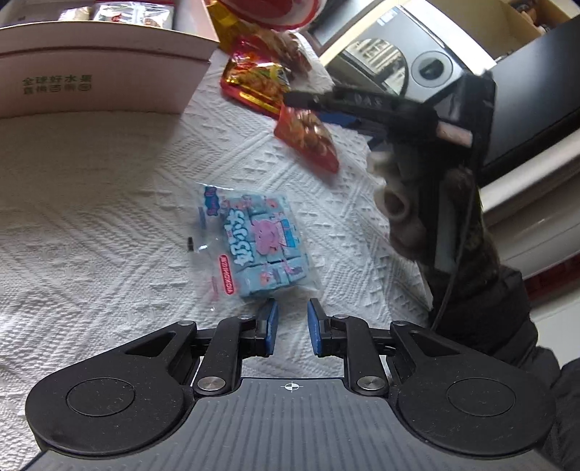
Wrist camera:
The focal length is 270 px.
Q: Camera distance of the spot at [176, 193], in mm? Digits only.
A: 154
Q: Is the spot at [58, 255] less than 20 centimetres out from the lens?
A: yes
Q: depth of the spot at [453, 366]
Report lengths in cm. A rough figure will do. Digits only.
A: 6
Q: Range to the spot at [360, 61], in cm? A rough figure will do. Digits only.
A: 180
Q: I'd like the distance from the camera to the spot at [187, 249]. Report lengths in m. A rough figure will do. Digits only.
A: 0.15
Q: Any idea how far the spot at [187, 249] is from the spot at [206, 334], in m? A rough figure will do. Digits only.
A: 0.07
